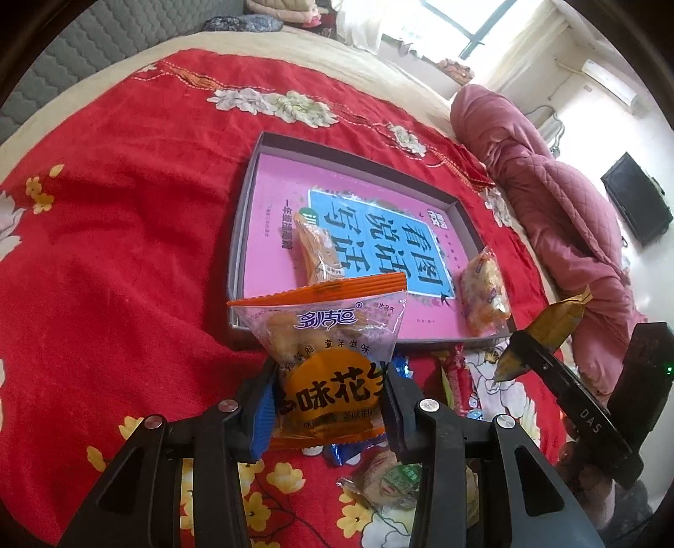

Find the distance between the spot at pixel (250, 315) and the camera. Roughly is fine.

Depth: 97mm.

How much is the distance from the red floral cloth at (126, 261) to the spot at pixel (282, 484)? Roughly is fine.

That's roughly 184mm.

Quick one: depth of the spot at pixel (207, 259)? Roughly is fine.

I'd estimate 177mm.

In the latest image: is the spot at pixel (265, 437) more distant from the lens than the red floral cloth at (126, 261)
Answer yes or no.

No.

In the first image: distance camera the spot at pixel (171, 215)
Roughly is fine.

Maybe 177mm.

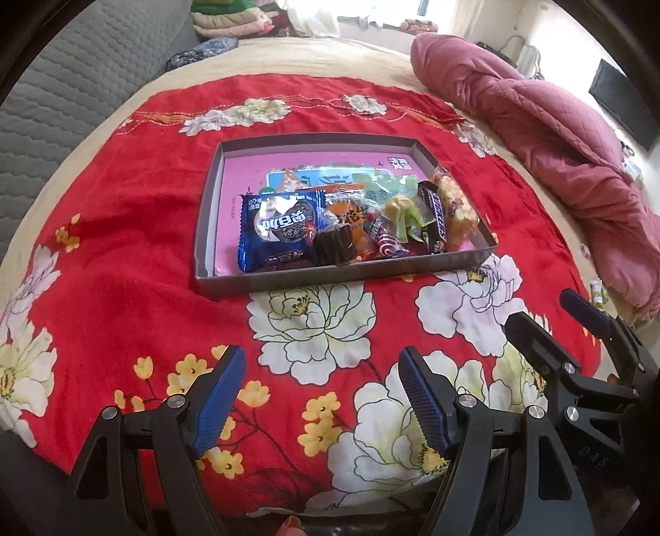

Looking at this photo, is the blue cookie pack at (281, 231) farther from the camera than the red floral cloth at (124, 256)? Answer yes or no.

No.

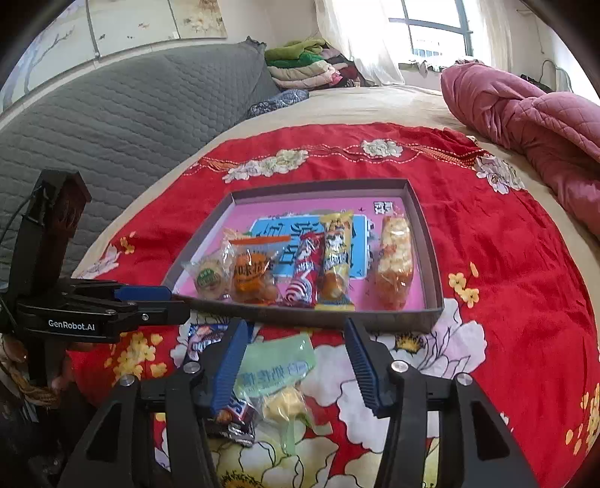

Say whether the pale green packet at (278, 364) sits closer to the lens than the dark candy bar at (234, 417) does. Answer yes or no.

No.

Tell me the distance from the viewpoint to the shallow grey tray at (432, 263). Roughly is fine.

It's roughly 198mm from the lens.

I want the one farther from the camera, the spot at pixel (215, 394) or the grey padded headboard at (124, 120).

The grey padded headboard at (124, 120) is more distant.

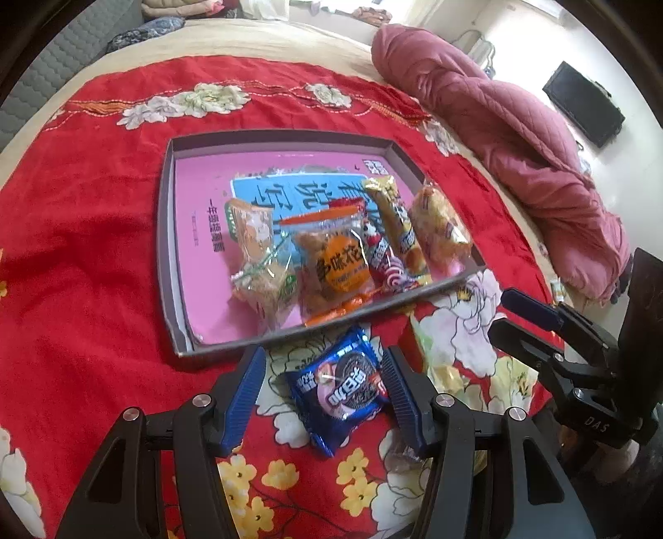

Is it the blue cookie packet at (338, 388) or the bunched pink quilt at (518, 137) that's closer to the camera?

Going with the blue cookie packet.

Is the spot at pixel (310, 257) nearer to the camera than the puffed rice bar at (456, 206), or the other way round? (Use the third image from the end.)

The spot at pixel (310, 257) is the nearer one.

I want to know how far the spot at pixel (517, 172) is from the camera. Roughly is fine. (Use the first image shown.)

I'd say 598mm.

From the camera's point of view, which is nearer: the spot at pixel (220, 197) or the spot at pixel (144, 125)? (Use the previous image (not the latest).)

Looks like the spot at pixel (220, 197).

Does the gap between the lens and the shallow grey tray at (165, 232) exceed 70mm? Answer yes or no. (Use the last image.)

Yes.

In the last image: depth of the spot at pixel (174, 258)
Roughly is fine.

The camera is 168mm from the spot at pixel (174, 258).

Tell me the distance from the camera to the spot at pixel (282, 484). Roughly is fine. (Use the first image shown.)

Its depth is about 120mm.

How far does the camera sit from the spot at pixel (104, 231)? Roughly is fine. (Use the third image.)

Its depth is about 504mm.

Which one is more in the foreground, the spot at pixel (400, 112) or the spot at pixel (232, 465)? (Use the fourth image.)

The spot at pixel (232, 465) sits closer.

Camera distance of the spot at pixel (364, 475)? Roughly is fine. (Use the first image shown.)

Its depth is about 137mm.

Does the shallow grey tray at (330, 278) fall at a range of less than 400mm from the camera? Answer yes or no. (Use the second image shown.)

Yes.

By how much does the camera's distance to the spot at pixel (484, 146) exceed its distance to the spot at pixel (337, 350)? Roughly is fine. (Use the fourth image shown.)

375mm farther.

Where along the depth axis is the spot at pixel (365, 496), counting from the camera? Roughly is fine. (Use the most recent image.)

Somewhere near 131mm.

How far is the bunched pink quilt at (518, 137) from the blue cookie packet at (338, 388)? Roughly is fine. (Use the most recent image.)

Close to 788mm.

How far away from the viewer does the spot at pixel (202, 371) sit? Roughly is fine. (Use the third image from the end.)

164mm or so.

